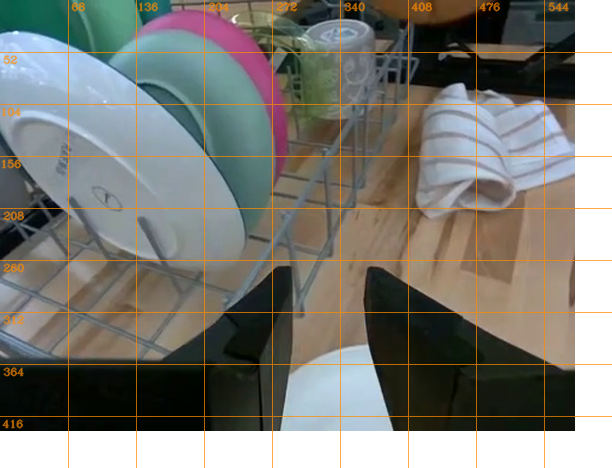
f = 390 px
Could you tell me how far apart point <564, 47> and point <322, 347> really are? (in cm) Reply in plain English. They're about 52.3 centimetres apart.
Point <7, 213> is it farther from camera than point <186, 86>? Yep
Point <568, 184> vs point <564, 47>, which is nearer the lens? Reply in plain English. Closer: point <568, 184>
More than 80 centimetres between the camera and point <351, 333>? Nope
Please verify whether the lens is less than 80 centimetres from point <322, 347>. Yep
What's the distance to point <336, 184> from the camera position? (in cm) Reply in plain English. Somewhere near 48.3 centimetres.
